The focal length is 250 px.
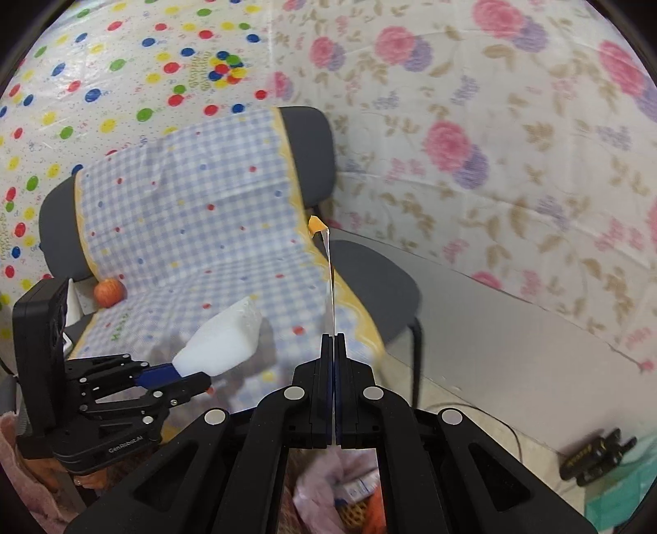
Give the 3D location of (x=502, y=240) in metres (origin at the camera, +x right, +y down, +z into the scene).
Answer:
(0.339, -0.077, 0.414)

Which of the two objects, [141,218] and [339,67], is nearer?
[141,218]

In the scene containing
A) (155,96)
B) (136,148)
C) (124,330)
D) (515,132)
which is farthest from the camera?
(155,96)

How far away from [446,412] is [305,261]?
1.509ft

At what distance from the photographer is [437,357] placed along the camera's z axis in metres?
0.680

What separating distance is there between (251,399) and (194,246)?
405 millimetres

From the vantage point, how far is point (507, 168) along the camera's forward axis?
345 millimetres

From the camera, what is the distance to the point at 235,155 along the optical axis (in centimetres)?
50.0

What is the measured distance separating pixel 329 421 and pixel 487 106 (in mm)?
520

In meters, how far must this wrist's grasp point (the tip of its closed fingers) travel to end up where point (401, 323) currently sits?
0.238

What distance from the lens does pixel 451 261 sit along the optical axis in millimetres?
530

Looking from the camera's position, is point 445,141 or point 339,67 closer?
point 445,141

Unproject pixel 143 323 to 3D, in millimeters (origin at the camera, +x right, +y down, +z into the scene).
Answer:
(-327, 76, 346)

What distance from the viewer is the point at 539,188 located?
311mm

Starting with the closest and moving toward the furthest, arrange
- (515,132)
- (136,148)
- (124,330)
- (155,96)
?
(515,132), (124,330), (136,148), (155,96)

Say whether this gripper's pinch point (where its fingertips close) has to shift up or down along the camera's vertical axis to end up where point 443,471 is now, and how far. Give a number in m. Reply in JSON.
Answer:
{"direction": "down", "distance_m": 0.017}

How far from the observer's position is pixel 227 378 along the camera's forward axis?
0.277 m

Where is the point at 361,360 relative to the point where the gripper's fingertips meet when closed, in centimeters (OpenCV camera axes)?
(3.7, 6.5, 18.0)

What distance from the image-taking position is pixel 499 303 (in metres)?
0.466

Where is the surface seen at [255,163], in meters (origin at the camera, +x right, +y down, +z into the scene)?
(-0.173, -0.267, 0.518)

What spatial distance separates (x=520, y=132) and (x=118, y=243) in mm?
859

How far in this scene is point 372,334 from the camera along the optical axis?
32.2 cm

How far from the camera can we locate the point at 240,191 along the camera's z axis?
1.719ft

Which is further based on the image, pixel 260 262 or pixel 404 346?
pixel 404 346

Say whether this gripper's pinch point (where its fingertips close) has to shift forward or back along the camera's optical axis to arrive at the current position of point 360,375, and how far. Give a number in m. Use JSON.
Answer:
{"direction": "back", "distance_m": 0.038}

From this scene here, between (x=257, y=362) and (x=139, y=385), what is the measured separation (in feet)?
0.509

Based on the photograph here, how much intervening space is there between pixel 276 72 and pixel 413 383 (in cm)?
102.9
